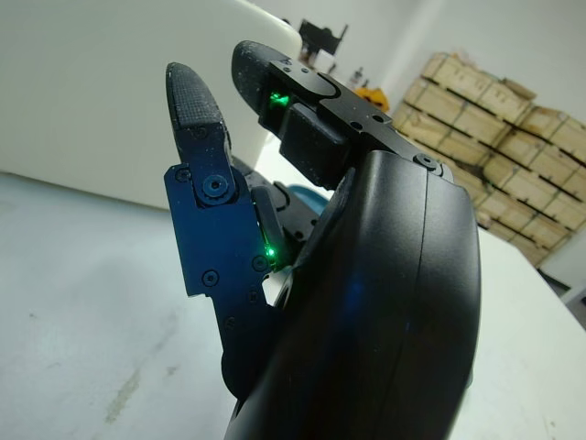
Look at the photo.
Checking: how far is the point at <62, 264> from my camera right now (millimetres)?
160 mm
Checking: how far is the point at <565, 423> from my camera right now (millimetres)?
230 mm
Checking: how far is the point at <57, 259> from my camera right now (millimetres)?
161 mm
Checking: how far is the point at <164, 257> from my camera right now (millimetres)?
194 mm
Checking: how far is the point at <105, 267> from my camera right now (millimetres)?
170 mm
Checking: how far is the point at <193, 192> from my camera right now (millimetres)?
71 mm
